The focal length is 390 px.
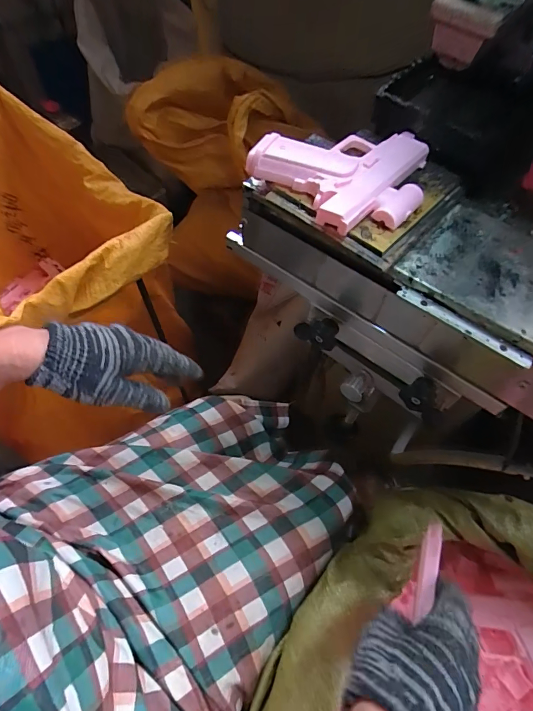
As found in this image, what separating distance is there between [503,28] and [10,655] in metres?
0.467

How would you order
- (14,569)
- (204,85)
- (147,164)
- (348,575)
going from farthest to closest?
(147,164) > (204,85) > (348,575) > (14,569)

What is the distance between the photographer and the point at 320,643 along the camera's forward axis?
1.169 ft

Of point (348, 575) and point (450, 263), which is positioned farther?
point (348, 575)

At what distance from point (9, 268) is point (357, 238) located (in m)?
1.002

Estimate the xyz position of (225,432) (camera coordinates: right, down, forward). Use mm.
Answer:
(-51, 98, 494)

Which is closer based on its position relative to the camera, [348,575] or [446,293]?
[446,293]

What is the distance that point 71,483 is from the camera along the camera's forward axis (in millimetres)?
429

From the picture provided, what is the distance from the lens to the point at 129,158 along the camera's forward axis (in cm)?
129.7

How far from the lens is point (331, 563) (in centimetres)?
41.1

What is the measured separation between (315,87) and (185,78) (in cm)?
45.6

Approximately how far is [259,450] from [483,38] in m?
0.456

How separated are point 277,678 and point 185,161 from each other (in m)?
0.855

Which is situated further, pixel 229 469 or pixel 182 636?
pixel 229 469

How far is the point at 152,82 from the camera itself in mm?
712

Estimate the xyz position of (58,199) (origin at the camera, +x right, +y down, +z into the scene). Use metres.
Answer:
(-0.434, -0.324, 0.817)

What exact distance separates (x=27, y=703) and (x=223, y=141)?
88.7 cm

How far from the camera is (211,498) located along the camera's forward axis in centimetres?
43.1

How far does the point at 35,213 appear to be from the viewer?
33.64 inches

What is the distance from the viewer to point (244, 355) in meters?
0.873

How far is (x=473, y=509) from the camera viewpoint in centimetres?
41.4

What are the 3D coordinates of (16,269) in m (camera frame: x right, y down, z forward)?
(-0.625, -0.214, 0.980)

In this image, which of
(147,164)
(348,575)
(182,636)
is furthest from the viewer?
(147,164)
